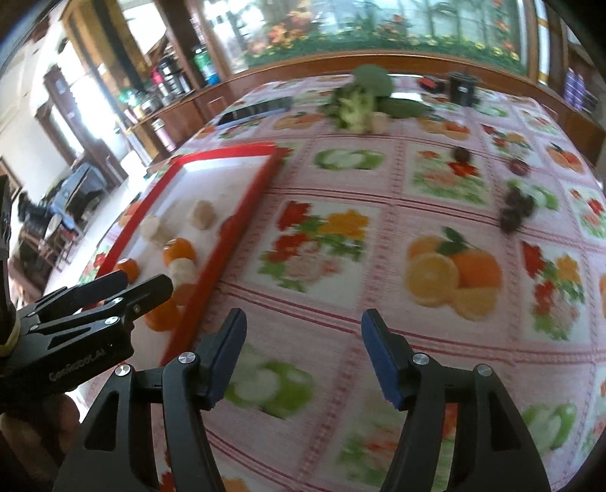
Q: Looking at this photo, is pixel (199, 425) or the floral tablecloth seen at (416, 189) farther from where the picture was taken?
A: It would be the floral tablecloth seen at (416, 189).
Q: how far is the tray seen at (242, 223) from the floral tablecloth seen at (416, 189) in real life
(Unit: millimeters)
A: It comes to 176 millimeters.
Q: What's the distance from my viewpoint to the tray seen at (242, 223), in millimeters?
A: It's 219 millimeters away.
